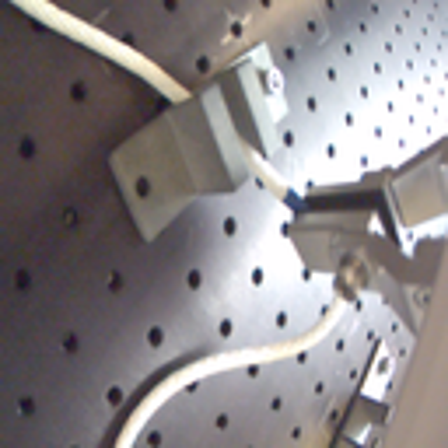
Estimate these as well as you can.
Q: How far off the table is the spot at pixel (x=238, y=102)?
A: 2.2 centimetres
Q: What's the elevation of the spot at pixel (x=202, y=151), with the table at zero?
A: 1.8 centimetres
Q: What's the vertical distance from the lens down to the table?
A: 13.3 centimetres
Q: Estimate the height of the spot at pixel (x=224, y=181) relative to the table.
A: 2.5 centimetres
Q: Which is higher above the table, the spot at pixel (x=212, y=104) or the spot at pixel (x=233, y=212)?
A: The spot at pixel (x=212, y=104)
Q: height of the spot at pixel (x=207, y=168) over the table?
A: 1.7 centimetres
